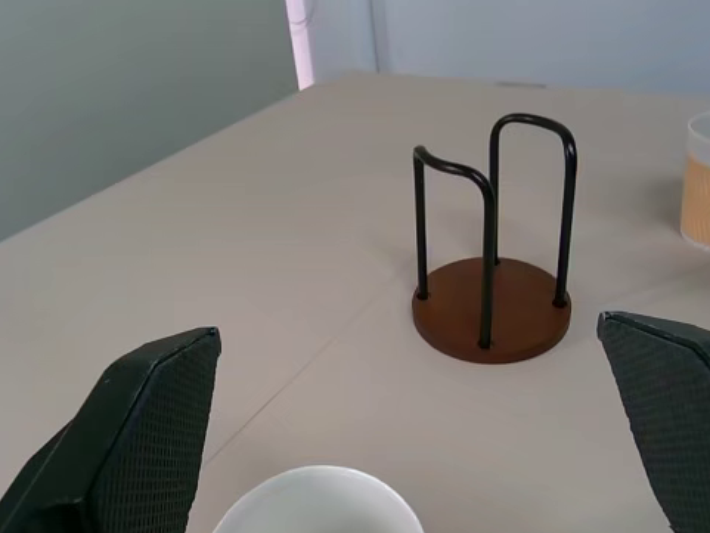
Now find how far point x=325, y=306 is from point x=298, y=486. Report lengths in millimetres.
198mm.
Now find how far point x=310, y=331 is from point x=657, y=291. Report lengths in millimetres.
221mm.
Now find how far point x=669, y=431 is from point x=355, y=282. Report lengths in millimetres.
334mm.
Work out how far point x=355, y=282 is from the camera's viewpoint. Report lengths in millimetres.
413mm.
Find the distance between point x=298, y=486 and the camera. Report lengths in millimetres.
205mm.
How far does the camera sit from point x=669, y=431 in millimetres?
83mm.
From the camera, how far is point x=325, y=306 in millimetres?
396mm.
